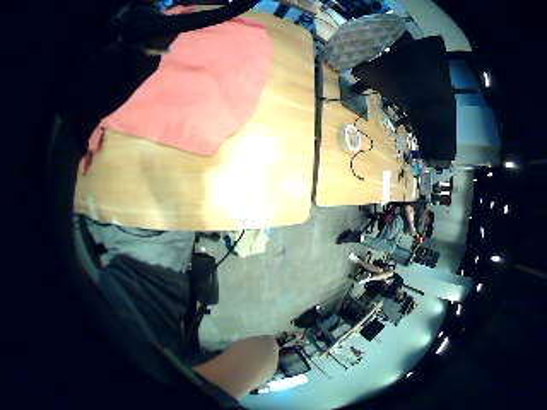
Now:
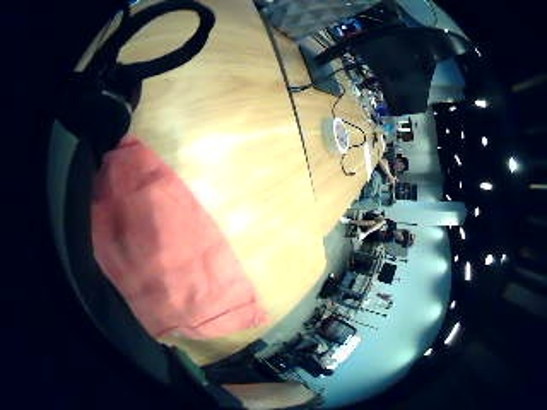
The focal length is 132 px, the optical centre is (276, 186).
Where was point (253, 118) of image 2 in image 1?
[281, 98]
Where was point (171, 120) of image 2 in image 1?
[232, 83]
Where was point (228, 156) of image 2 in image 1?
[258, 113]
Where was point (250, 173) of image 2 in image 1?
[269, 128]
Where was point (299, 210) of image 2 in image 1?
[300, 173]
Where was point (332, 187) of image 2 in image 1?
[338, 179]
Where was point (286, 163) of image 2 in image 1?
[297, 133]
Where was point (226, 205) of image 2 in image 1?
[247, 140]
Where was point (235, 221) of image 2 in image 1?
[248, 153]
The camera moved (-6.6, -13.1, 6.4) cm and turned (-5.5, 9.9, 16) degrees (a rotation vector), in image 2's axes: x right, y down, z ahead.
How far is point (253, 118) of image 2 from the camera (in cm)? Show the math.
Same point in image 1: (281, 98)
Lens distortion: too large to triangulate
Depth ≈ 21.4 cm
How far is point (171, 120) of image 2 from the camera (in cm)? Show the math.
Same point in image 1: (232, 83)
Lens distortion: too large to triangulate
Depth ≈ 13.8 cm
